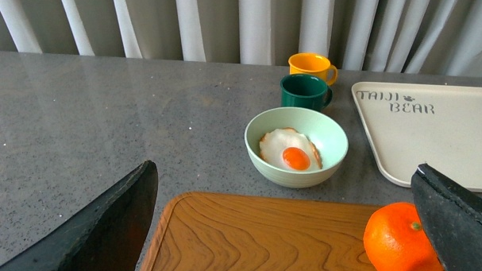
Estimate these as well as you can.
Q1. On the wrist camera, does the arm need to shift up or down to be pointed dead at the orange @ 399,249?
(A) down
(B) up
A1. A

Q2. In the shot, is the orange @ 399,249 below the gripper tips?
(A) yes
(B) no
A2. A

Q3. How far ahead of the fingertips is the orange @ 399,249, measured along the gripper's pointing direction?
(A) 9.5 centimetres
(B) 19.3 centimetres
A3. A

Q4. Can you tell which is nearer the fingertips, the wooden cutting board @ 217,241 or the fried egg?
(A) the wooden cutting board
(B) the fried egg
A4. A

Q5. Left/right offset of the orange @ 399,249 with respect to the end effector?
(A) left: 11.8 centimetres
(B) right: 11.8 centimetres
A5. B

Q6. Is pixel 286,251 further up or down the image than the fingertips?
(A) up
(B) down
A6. B

